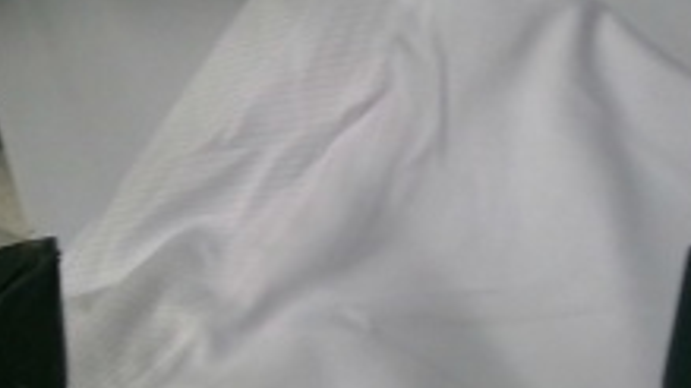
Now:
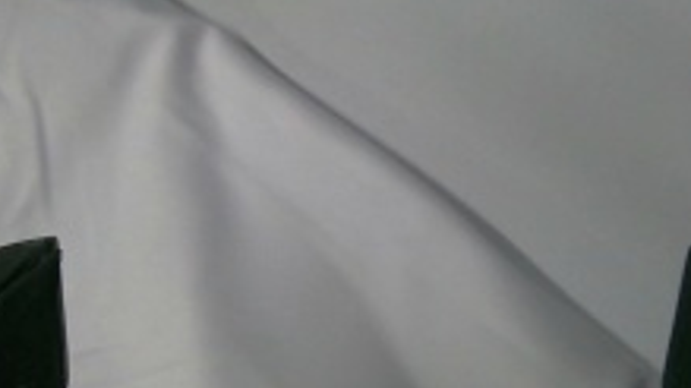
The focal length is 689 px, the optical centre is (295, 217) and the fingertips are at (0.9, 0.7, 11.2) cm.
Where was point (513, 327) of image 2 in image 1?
out of view
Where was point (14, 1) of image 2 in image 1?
out of view
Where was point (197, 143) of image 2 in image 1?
[598, 111]
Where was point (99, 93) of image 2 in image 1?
[501, 58]
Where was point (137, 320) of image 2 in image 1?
[539, 267]
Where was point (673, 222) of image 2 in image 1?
out of view
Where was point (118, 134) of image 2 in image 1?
[519, 95]
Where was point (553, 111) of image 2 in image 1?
out of view
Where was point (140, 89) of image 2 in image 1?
[543, 58]
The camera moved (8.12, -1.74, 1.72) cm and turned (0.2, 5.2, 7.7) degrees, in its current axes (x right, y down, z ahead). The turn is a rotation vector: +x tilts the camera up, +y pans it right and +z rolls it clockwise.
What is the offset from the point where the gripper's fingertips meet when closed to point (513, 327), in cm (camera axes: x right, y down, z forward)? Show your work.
In image 1: out of view, so can't triangulate
Depth ~ 12.8 cm
Right of the camera = (x - centre x) * depth / focal length = (513 - 295) * 12.8 / 689 = 4.0 cm
Down from the camera = (y - centre y) * depth / focal length = (327 - 217) * 12.8 / 689 = 2.0 cm
Offset = (right, down, depth) - fingertips = (4.0, 2.0, 12.8) - (0.9, 0.7, 11.2) = (3.1, 1.3, 1.6) cm
Between the fingers? no
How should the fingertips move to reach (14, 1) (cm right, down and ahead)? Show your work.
In image 1: out of view, so can't triangulate
Depth ~ 17.4 cm
Right of the camera = (x - centre x) * depth / focal length = (14 - 295) * 17.4 / 689 = -7.1 cm
Down from the camera = (y - centre y) * depth / focal length = (1 - 217) * 17.4 / 689 = -5.5 cm
Offset = (right, down, depth) - fingertips = (-7.1, -5.5, 17.4) - (0.9, 0.7, 11.2) = (-8.0, -6.2, 6.2) cm
Between the fingers? no
